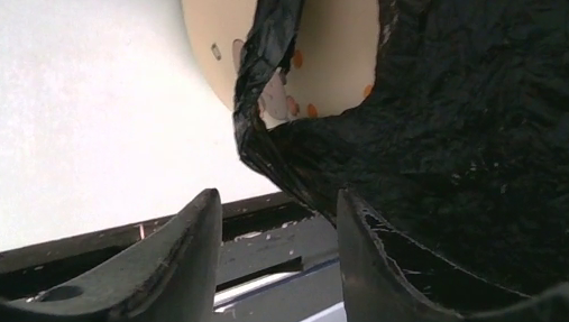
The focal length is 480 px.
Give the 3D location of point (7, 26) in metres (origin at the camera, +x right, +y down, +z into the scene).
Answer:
(-0.126, -0.061, 0.215)

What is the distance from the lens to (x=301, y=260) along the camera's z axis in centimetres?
43.4

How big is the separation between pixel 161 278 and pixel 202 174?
247 mm

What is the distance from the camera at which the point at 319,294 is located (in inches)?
18.64

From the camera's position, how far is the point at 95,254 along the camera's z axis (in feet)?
0.98

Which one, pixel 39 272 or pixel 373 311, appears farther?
pixel 39 272

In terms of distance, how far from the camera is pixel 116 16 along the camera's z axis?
9.58 inches

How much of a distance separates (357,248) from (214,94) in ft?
0.71

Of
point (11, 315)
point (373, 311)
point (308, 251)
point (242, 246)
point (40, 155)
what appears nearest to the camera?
point (11, 315)

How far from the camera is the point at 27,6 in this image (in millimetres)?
216

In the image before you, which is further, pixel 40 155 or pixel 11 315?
pixel 40 155

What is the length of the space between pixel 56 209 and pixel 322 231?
0.24 m

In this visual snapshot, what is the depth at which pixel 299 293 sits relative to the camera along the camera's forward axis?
1.475 ft

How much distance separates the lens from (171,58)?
27.3cm

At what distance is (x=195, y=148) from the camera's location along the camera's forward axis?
0.31 metres

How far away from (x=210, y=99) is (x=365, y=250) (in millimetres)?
223

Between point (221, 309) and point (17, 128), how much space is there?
0.22 metres

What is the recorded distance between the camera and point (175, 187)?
12.38 inches

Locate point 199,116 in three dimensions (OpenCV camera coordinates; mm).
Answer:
(-54, -28, 303)

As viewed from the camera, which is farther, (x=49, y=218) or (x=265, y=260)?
(x=265, y=260)

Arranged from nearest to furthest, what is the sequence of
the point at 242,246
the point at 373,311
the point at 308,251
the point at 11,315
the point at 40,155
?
the point at 11,315 < the point at 373,311 < the point at 40,155 < the point at 242,246 < the point at 308,251

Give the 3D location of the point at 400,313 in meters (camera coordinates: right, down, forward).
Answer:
(0.016, 0.021, 0.066)

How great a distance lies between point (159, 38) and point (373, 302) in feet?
0.72
